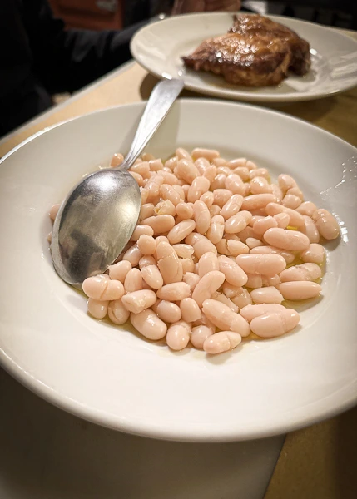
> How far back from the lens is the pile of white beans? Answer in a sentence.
The camera's distance to the pile of white beans comes out to 30.2 cm.
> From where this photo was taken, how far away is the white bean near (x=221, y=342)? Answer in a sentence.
Judging by eye, the white bean near (x=221, y=342) is 25.9 cm from the camera.
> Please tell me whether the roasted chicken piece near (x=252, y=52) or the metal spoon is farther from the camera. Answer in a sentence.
Of the roasted chicken piece near (x=252, y=52) and the metal spoon, the one farther from the camera is the roasted chicken piece.
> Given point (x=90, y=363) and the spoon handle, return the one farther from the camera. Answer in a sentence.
Comparing the spoon handle and point (x=90, y=363), the more distant object is the spoon handle.
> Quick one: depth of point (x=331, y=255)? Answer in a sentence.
In camera coordinates, point (x=331, y=255) has a depth of 30.9 cm.
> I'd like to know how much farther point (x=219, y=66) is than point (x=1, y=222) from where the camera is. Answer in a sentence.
The depth of point (x=219, y=66) minus the depth of point (x=1, y=222) comes out to 15.8 cm.
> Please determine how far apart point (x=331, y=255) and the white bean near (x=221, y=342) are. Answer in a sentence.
Measured in 3D, the distance from point (x=331, y=255) to the white bean near (x=221, y=342) is 9.1 cm.
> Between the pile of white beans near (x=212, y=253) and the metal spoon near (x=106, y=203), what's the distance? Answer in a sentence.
The real-world distance between the pile of white beans near (x=212, y=253) and the metal spoon near (x=106, y=203) is approximately 6.8 cm.
